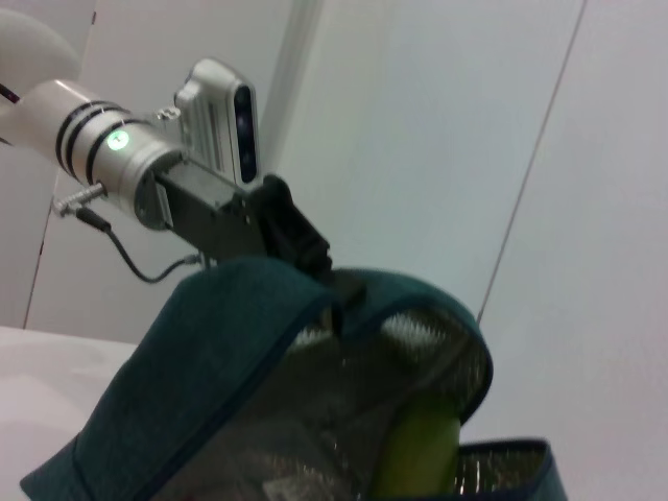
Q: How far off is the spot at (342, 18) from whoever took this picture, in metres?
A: About 1.053 metres.
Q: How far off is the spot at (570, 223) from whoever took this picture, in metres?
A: About 0.566 metres.
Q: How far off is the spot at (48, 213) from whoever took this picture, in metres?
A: About 1.391 metres.
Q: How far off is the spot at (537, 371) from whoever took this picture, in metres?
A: About 0.572 metres.
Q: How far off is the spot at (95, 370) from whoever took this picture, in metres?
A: About 0.665 metres.
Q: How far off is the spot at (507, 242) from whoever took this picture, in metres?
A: About 0.625 metres.
